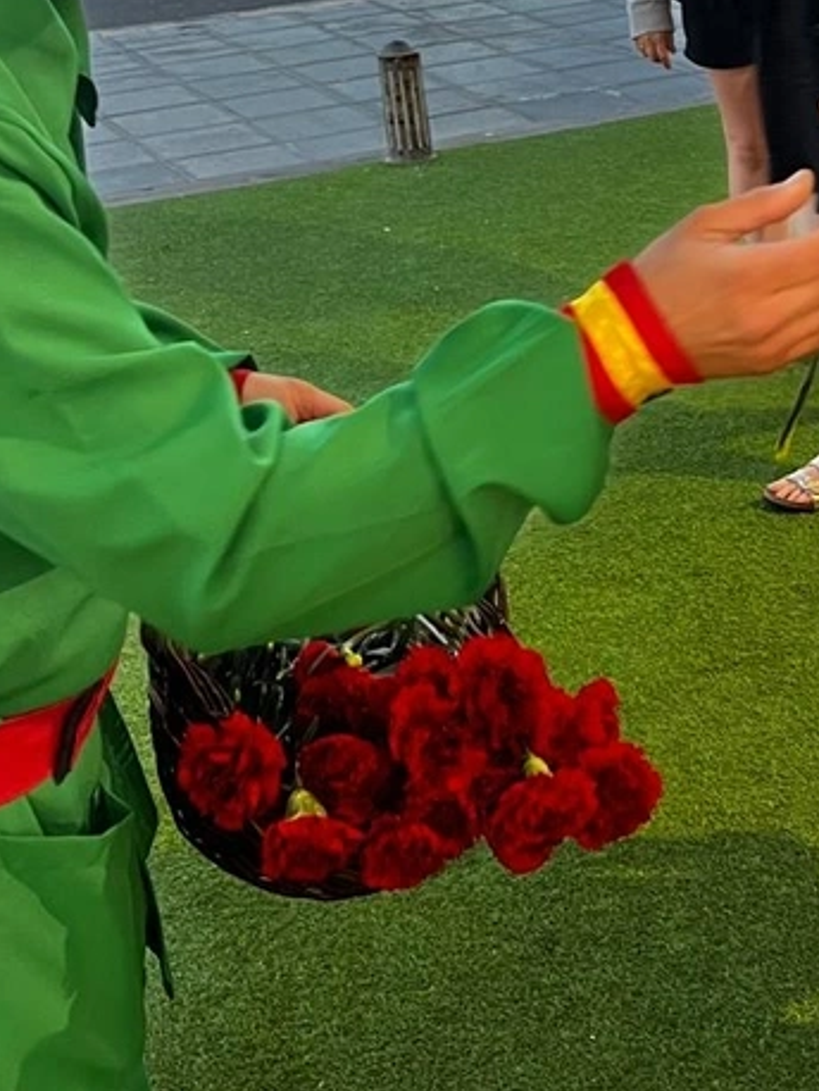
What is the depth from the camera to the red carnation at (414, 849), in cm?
192.3
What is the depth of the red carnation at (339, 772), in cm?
197.6
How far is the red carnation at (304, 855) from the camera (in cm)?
194.1
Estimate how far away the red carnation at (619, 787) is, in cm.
193.0
